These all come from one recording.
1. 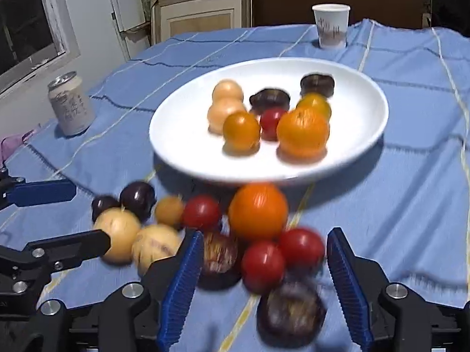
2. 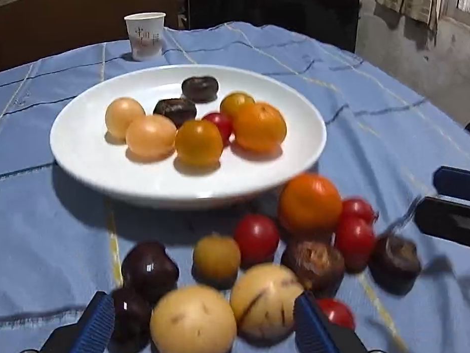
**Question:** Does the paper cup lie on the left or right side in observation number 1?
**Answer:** right

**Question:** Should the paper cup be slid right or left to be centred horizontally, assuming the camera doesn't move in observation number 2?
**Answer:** right

